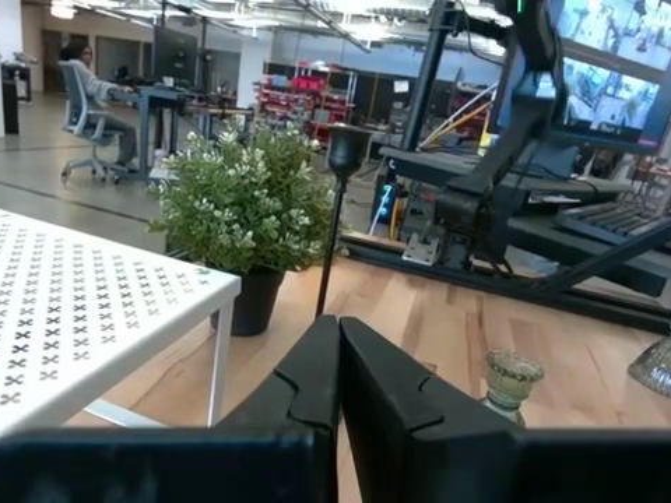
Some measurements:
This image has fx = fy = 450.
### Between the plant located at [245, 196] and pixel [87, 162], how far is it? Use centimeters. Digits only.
350.1

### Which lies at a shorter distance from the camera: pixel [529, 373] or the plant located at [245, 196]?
pixel [529, 373]

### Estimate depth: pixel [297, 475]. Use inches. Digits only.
1.4

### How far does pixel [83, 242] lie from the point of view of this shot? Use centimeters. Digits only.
28.3

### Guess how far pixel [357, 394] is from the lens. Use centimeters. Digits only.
8.5

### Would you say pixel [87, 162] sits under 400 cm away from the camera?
Yes.

